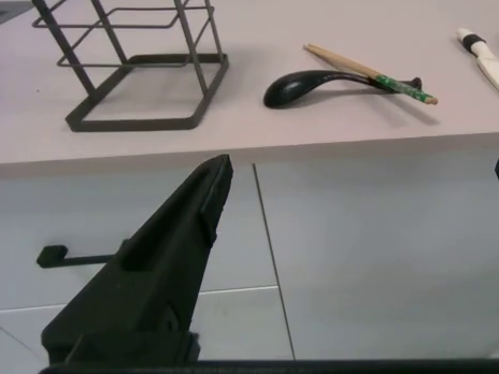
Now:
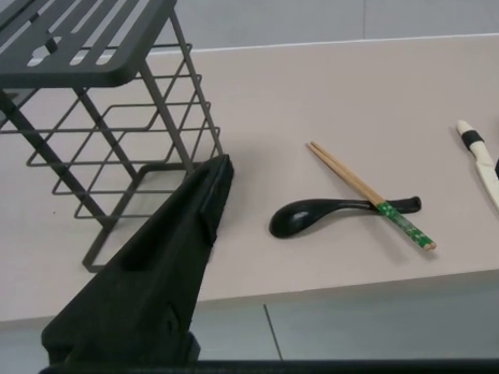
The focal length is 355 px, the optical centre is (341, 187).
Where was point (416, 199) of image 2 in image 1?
[417, 80]
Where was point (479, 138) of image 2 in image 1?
[480, 39]
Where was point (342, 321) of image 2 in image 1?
[338, 204]
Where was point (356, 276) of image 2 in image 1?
[353, 135]
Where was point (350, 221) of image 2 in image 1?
[347, 98]
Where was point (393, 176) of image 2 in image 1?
[392, 69]
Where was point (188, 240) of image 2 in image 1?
on the gripper
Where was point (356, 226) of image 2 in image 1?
[354, 102]
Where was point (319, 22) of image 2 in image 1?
out of view
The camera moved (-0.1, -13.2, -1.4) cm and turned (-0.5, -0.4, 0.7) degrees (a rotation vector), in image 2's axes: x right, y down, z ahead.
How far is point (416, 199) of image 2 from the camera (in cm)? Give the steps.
Match in image 1: (417, 80)
Lens distortion: small
With the camera's turn undone = (417, 80) rotated by (0.5, 0.4, -0.7) degrees = (418, 76)
Disparity in y = 76 − 199 = -123 px
Pixels from centre = 76 − 187 = -111 px
Depth = (focal length × move down − pixels from centre × move ahead) / disparity = (355 × (-13.2) − (-111) × (-1.4)) / (-123) = (-4686 − 155.4) / (-123) = -4841.4 / (-123) = 39.4 cm
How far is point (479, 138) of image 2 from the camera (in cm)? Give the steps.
Match in image 1: (480, 39)
Lens distortion: small
With the camera's turn undone = (480, 39) rotated by (0.5, 0.4, -0.7) degrees = (482, 33)
Disparity in y = 33 − 138 = -105 px
Pixels from centre = 33 − 187 = -154 px
Depth = (focal length × move down − pixels from centre × move ahead) / disparity = (355 × (-13.2) − (-154) × (-1.4)) / (-105) = (-4686 − 215.6) / (-105) = -4901.6 / (-105) = 46.7 cm
